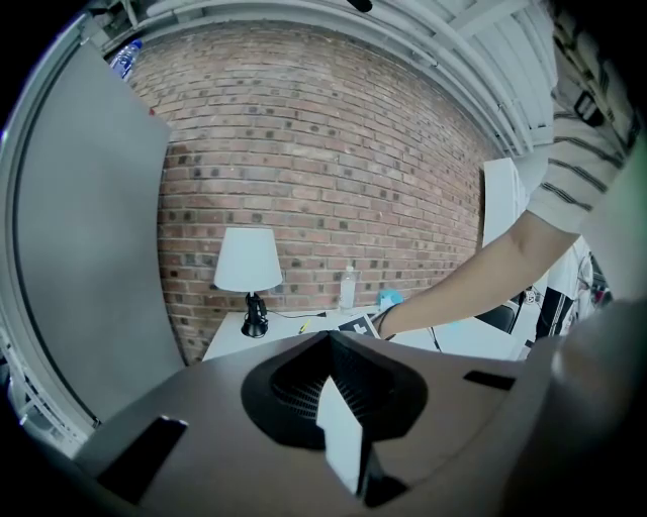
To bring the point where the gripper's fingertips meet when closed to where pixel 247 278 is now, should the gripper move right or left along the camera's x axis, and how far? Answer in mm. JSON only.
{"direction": "left", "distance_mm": 219}

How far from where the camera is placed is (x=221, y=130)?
44.9cm

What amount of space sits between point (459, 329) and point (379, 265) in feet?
1.693

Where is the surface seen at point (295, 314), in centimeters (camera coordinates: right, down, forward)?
(-13.2, 26.4, 64.4)

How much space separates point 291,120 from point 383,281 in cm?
88.8

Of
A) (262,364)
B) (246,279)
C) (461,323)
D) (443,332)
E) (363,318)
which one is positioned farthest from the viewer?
(461,323)

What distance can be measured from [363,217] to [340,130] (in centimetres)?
42.1

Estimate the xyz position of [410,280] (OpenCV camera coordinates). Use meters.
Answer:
(0.513, 0.152, 0.843)

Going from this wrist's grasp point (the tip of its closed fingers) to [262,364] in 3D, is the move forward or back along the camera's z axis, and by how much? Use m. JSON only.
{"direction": "back", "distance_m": 0.053}

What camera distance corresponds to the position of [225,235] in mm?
401

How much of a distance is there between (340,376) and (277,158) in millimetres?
683

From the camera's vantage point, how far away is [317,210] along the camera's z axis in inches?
24.55

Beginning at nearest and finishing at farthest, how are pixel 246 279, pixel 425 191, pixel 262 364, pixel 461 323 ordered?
pixel 262 364 < pixel 246 279 < pixel 461 323 < pixel 425 191

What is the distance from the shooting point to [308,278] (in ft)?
2.181

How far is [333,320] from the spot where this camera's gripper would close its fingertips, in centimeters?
56.3

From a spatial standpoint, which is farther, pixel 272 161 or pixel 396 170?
pixel 396 170

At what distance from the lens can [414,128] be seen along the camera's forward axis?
2.240ft

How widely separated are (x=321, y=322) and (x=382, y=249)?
456mm

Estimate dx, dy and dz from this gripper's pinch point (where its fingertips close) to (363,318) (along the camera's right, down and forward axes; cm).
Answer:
(5.7, 5.6, 13.8)

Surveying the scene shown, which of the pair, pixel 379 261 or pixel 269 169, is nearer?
pixel 269 169

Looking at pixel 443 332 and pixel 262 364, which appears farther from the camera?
pixel 443 332

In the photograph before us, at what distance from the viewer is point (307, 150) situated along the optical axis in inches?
22.22

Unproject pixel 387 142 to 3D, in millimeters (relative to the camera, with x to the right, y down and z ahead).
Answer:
(321, -581, 653)

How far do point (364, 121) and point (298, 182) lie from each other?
473 millimetres

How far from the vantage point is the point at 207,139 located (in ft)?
1.444

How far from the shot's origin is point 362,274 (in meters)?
0.738

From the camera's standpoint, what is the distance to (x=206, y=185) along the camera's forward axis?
18.89 inches
